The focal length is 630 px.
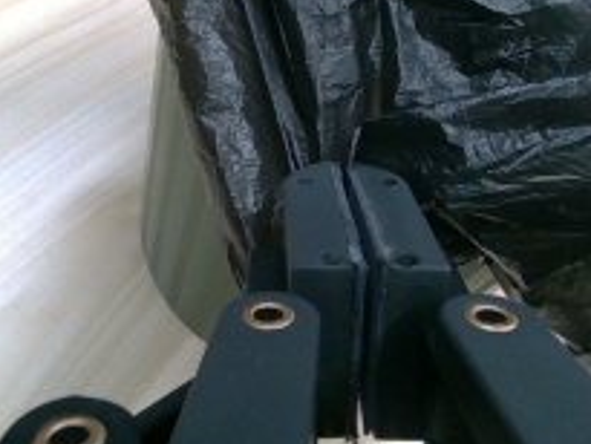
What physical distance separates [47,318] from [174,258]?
0.197 ft

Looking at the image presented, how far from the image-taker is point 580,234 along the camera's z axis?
0.442ft

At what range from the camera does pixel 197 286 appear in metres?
0.270

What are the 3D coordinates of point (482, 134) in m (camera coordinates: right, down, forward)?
(0.039, -0.019, 0.132)

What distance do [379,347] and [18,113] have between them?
11.85 inches

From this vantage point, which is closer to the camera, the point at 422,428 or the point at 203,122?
the point at 422,428

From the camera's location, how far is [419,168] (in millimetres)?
133

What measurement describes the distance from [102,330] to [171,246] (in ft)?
0.160

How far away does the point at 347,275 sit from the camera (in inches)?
3.26

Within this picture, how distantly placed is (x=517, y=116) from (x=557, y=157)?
0.012 m

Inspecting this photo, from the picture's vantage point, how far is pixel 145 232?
0.941 feet

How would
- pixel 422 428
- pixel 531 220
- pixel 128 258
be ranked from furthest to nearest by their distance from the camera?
pixel 128 258 → pixel 531 220 → pixel 422 428

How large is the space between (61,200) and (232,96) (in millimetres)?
198

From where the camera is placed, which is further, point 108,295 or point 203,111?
point 108,295

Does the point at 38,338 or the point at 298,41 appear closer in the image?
the point at 298,41

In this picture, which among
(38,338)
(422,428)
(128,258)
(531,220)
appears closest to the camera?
(422,428)

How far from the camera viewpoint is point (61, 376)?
258mm

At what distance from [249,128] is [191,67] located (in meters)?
0.020

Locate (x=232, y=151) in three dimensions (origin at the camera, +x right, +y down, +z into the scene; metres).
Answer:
(-0.014, -0.015, 0.133)

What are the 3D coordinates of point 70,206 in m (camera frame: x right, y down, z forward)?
(-0.111, -0.008, 0.306)

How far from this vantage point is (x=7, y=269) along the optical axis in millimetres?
277

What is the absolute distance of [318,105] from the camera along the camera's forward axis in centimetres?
13.5

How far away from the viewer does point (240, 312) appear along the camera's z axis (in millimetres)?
73
